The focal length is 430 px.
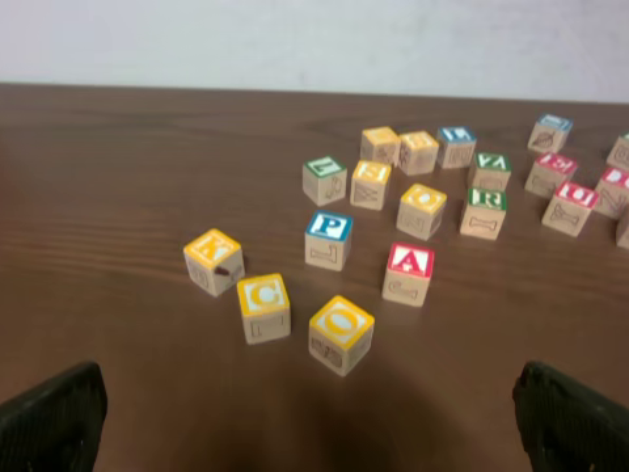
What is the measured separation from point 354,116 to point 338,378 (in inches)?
14.04

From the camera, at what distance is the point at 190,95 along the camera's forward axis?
1.874 ft

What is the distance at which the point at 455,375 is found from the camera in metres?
0.263

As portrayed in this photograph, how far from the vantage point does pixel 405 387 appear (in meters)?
0.256

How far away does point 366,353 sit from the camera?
0.897 feet

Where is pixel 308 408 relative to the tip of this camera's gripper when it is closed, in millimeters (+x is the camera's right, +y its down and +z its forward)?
(-1, 66, 150)

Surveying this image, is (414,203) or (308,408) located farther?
(414,203)

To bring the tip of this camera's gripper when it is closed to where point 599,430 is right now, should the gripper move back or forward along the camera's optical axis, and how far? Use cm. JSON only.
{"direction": "back", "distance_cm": 2.7}

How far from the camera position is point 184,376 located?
25.9 centimetres

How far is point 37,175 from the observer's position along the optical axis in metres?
0.423

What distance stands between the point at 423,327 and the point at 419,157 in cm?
18.9

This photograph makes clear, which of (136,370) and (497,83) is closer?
(136,370)

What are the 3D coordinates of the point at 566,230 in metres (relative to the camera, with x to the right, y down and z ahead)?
(0.212, -0.005, 0.361)

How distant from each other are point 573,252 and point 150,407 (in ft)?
1.093

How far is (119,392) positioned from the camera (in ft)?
0.820

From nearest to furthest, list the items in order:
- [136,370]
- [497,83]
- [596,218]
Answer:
[136,370]
[596,218]
[497,83]

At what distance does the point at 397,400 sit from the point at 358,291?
85mm

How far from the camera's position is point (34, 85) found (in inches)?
23.44

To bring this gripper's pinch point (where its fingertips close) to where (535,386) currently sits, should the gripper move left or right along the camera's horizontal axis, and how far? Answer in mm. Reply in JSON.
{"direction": "right", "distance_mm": 48}

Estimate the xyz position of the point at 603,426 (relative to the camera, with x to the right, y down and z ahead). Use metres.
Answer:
(0.046, 0.030, 0.068)

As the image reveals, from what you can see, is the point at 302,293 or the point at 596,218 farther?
the point at 596,218

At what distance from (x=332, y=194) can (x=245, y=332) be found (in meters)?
0.165

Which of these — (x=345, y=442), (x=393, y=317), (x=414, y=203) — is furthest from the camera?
(x=414, y=203)

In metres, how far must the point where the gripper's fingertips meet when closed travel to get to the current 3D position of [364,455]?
0.158

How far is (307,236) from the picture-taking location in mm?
314

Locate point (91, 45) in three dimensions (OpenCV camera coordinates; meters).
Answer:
(-0.301, -0.256, 0.562)

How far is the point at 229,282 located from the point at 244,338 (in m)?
0.048
